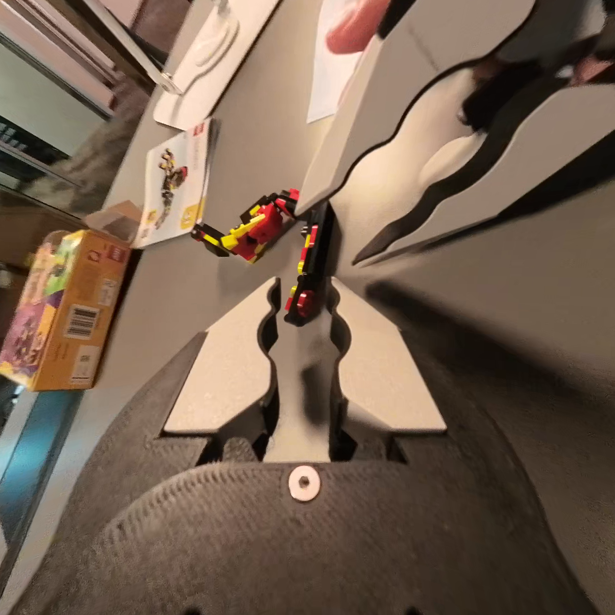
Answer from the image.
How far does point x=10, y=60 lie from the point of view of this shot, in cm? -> 251.2cm
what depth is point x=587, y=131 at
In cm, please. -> 8.5cm
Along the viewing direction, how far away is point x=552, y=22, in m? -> 0.084m
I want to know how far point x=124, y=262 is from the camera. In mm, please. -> 289mm
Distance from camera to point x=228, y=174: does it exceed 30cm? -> No
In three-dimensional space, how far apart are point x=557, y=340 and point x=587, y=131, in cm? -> 7.3cm
